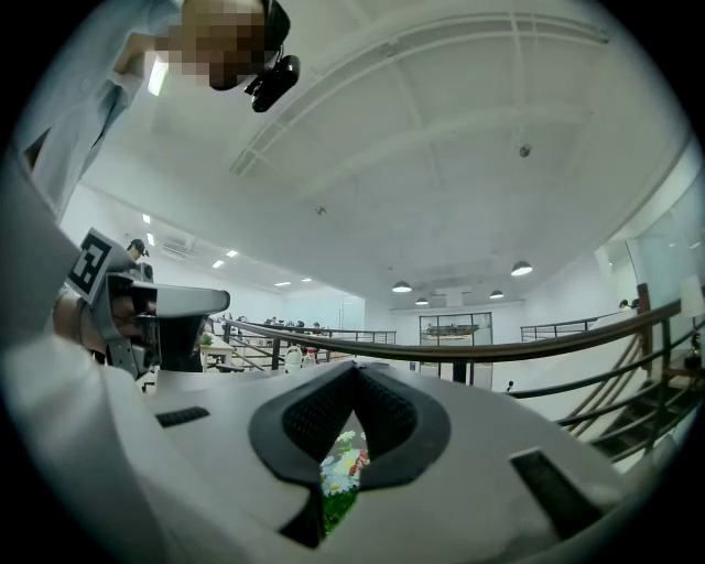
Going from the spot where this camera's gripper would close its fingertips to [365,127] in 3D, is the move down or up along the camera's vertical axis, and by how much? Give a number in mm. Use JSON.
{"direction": "up", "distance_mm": 2198}

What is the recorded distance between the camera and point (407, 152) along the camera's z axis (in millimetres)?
2095

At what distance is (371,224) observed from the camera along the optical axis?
158.83 inches

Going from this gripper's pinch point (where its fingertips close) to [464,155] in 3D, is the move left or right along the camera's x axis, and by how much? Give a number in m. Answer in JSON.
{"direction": "right", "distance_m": 1.872}

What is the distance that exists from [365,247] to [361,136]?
10.595 feet

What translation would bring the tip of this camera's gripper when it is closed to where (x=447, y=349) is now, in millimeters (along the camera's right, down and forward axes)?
(459, 282, 578)

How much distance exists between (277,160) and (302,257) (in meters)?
2.112

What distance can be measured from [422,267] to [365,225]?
2936 mm

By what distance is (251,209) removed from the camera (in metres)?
2.764

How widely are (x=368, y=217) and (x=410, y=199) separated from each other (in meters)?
1.057

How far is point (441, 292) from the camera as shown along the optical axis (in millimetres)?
6211

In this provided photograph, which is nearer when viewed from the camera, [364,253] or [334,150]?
[334,150]

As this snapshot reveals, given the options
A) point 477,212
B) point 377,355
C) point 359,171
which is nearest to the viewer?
point 377,355

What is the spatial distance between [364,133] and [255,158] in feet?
5.750

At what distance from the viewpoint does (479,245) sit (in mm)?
4141

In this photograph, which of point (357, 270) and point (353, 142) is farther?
point (357, 270)

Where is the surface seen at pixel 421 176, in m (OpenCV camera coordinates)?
(1.278, -1.866, 2.647)

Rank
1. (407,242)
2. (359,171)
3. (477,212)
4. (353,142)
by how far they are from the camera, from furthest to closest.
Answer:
(407,242), (477,212), (359,171), (353,142)

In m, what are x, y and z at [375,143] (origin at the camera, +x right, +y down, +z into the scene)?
(0.359, -2.058, 2.123)

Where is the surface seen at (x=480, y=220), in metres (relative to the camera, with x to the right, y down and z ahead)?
(3.138, -1.402, 3.333)

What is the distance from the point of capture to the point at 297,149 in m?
2.195

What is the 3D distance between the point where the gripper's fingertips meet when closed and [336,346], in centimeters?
98.8

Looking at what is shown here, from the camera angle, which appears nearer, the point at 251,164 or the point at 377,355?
the point at 377,355

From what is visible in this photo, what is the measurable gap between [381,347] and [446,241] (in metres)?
4.487

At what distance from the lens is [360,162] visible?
2430mm

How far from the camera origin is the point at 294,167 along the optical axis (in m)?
2.540

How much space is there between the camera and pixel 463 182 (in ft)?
8.373
